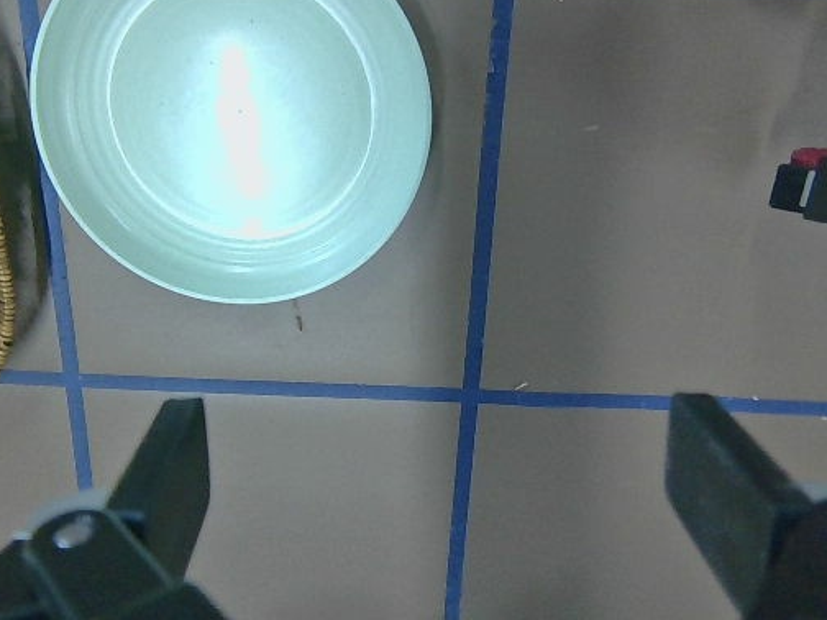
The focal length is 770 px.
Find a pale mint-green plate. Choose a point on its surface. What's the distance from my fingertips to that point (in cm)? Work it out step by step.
Where the fingertips would meet: at (436, 410), depth ≈ 15.9 cm
Pale mint-green plate: at (230, 87), depth ≈ 38.9 cm
Forward = object depth − fingertip depth = 38.9 − 15.9 = 23.0 cm
Right of the fingertips ≈ -8.8 cm
Down from the fingertips ≈ -10.8 cm
Total distance = √(forward² + right² + down²) = √(23.0² + (-8.8)² + (-10.8)²) = 26.9 cm
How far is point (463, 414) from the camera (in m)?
0.460
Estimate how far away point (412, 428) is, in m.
0.465
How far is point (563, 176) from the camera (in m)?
0.406
